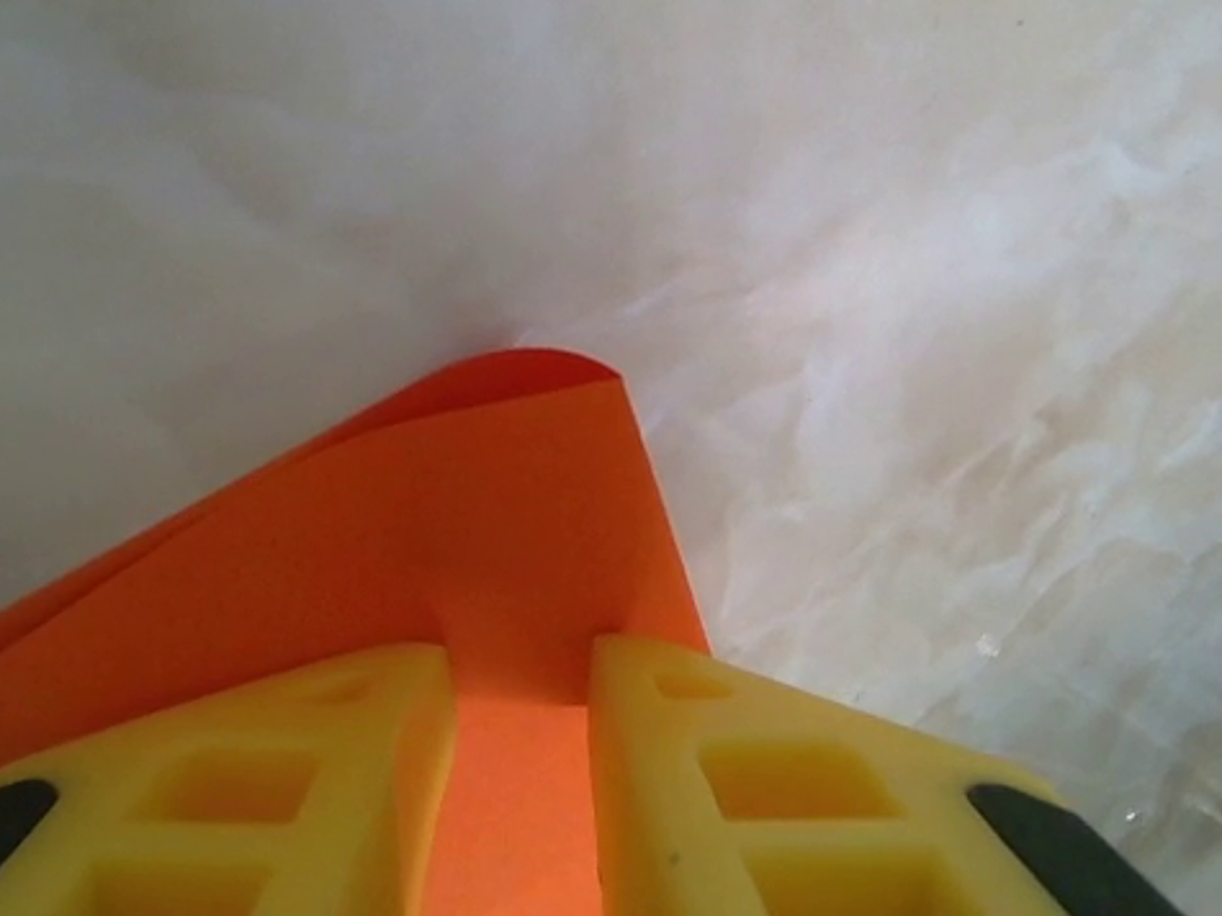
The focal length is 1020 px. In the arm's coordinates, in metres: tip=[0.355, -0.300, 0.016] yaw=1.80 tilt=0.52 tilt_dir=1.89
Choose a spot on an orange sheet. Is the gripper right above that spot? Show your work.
Orange sheet: pixel (479, 513)
Going straight down, the gripper lands at: (509, 679)
Offset right in the image ≈ -0.003 m
Offset up in the image ≈ 0.019 m
Image right, in the arm's axes = (cos(yaw), sin(yaw)) = (cos(1.80), sin(1.80)) = (-0.227, 0.974)
Image up, in the arm's axes = (-sin(yaw), cos(yaw)) = (-0.974, -0.227)
Move = offset right * image right + offset up * image up = -0.003 * (-0.227, 0.974) + 0.019 * (-0.974, -0.227) = (-0.018, -0.007) m
New position = tip + move = (0.355, -0.300) + (-0.018, -0.007) = (0.337, -0.307) m
Length of the move = sqrt((-0.018)^2 + (-0.007)^2) = 0.019 m
Lined up (within 0.02 m)? 0.019 < 0.02, so yes
